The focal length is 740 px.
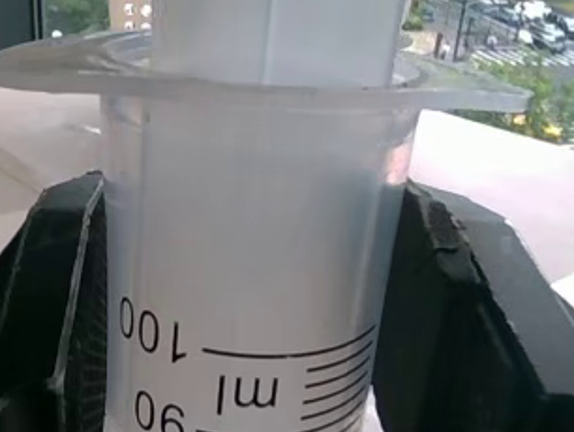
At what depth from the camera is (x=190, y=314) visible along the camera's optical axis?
83 mm

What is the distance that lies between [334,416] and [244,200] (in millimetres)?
31

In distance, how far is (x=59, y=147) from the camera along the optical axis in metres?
0.517

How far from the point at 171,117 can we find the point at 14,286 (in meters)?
0.024

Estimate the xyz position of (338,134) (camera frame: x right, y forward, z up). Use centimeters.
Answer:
(0.5, 7.8, 0.8)

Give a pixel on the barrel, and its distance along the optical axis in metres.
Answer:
(252, 339), 0.083 metres

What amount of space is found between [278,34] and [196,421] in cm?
4.5

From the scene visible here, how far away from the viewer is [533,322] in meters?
0.072

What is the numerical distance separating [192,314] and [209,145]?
0.063 feet

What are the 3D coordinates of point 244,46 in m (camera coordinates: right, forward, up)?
(-0.004, 0.076, 0.017)

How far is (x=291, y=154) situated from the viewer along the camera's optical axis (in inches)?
3.04

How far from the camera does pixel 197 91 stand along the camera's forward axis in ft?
0.247

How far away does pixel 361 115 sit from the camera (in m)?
0.078

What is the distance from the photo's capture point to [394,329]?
91 mm

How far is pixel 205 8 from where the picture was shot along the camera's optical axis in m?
0.076
